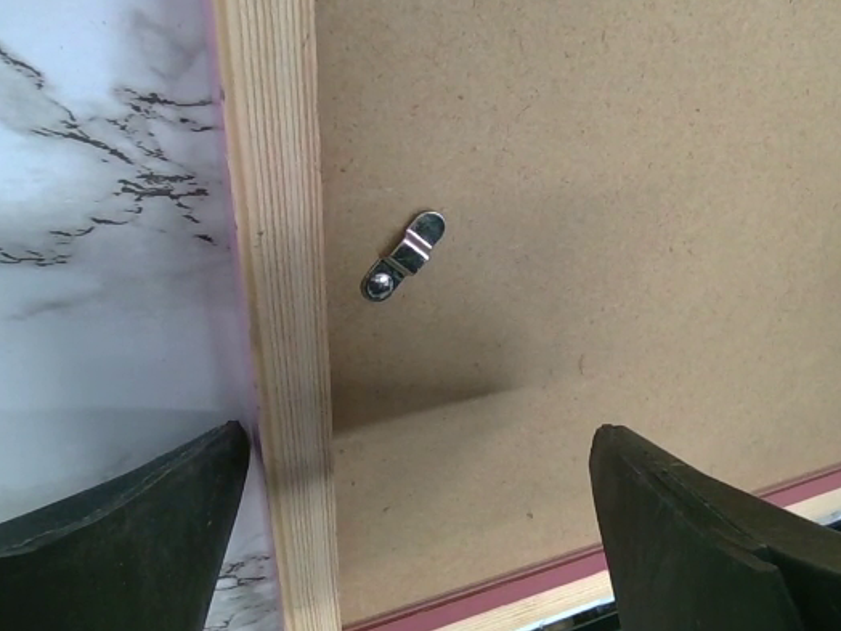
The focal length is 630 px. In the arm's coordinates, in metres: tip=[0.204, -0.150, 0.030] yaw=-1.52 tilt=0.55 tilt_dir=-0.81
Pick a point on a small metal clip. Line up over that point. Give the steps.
Small metal clip: pixel (422, 233)
Going straight down, the gripper lands at: (397, 408)
Gap right in the picture ≈ 0.008 m
Gap up in the picture ≈ 0.046 m
Picture right, in the arm's axes = (cos(yaw), sin(yaw)) = (cos(-1.52), sin(-1.52)) = (0.051, -0.999)
Picture up, in the arm's axes = (-sin(yaw), cos(yaw)) = (0.999, 0.051)
Move = gap right × picture right + gap up × picture up = 0.008 × (0.051, -0.999) + 0.046 × (0.999, 0.051) = (0.046, -0.006) m
Target = tip + move = (0.204, -0.150) + (0.046, -0.006) = (0.250, -0.156) m
Length of the move = √(0.046² + (-0.006)²) = 0.046 m
Already lined up (within 0.02 m)? 0.046 ≥ 0.02, so no
